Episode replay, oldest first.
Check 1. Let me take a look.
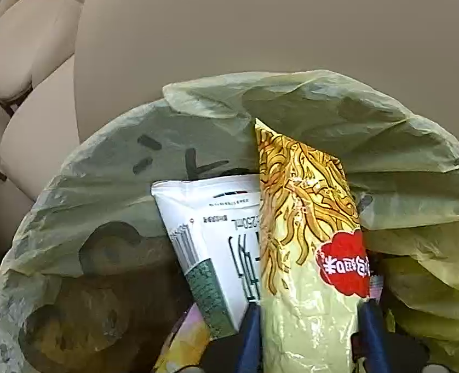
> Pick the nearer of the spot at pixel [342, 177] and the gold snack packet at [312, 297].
the gold snack packet at [312, 297]
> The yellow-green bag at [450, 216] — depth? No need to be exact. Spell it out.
one hundred ten millimetres
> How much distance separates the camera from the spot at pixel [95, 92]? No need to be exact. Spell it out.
one hundred thirty-nine millimetres
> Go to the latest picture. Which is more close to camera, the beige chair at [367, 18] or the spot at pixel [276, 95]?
the beige chair at [367, 18]
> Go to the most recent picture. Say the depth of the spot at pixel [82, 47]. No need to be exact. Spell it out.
one hundred twenty-eight millimetres
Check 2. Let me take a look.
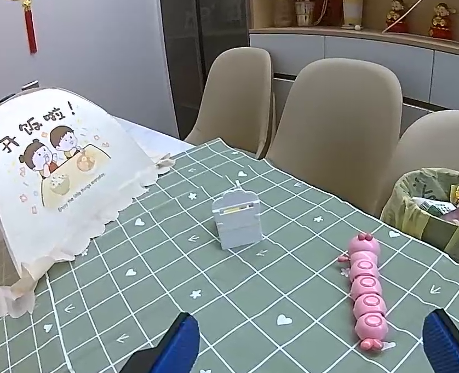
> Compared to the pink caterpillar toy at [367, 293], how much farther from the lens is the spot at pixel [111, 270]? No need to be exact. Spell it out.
one hundred twenty-nine millimetres
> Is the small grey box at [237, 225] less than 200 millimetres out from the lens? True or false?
false
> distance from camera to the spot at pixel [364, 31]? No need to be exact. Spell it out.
one thousand forty-six millimetres
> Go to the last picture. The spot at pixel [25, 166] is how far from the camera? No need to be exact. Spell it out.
four hundred seventy-one millimetres
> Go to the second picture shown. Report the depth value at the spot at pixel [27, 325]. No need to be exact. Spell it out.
three hundred sixty-four millimetres
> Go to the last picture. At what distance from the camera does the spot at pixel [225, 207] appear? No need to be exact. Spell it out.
four hundred eight millimetres
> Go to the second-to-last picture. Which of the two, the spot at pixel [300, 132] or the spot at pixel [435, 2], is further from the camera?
the spot at pixel [300, 132]
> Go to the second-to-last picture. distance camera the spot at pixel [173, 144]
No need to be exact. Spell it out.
one hundred thirty-three millimetres
